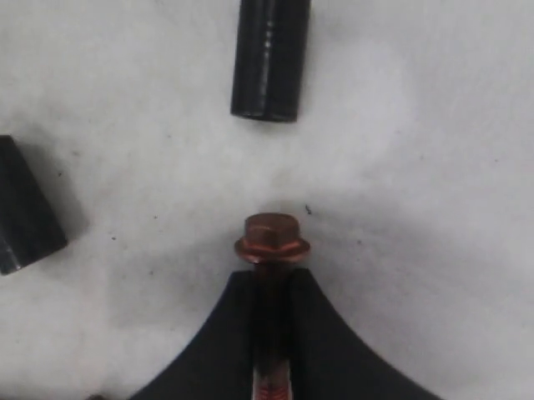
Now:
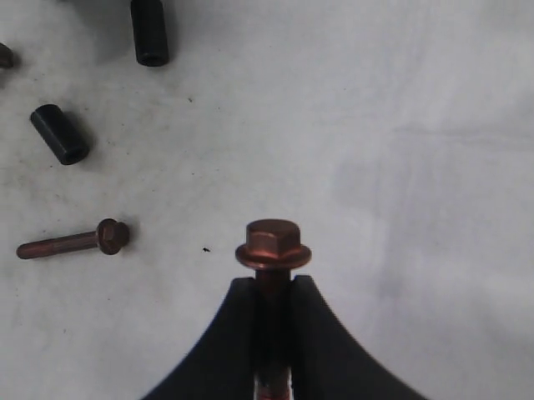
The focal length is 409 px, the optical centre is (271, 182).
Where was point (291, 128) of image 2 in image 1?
[473, 349]
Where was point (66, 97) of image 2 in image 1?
[24, 143]
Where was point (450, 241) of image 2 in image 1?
out of view
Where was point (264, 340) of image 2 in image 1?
on the gripper
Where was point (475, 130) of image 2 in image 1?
out of view
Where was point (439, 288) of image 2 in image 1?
out of view
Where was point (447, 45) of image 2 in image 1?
out of view
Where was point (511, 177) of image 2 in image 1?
out of view
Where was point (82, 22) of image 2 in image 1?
out of view
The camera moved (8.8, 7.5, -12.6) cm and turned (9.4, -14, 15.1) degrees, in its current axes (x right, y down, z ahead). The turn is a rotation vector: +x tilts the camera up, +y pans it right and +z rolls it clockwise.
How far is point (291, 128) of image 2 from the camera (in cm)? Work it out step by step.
In image 1: (473, 349)
Lens distortion: small
With the camera's turn undone = (473, 349) rotated by (-9.4, 14, -15.1) degrees = (705, 384)
Disparity in x = 705 − 291 = 414 px
Pixels from centre = 705 − 271 = 434 px
Depth = (focal length × move right − pixels from centre × move ahead) / disparity = (409 × 8.8 − 434 × (-12.6)) / 414 = (3599.2 − (-5468.4)) / 414 = 9067.6 / 414 = 21.9 cm
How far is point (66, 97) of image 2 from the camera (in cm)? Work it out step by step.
In image 1: (24, 143)
Lens distortion: small
With the camera's turn undone = (24, 143) rotated by (-9.4, 14, -15.1) degrees = (150, 257)
Disparity in y = 257 − 97 = 160 px
Pixels from centre = 257 − 182 = 75 px
Depth = (focal length × move down − pixels from centre × move ahead) / disparity = (409 × 7.5 − 75 × (-12.6)) / 160 = (3067.5 − (-945)) / 160 = 4012.5 / 160 = 25.1 cm
